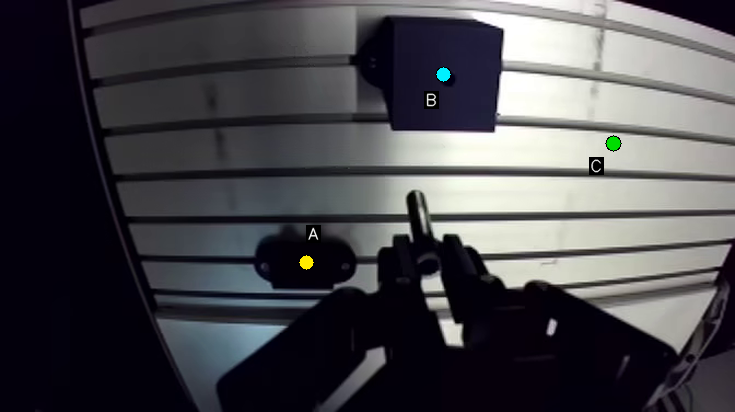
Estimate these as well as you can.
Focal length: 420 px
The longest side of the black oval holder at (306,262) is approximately 104 millimeters.
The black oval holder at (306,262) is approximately 59 millimeters in width.
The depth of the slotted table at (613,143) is 356 millimeters.
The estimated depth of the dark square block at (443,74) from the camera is 269 millimeters.
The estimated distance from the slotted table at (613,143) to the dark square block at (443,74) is 218 millimeters.
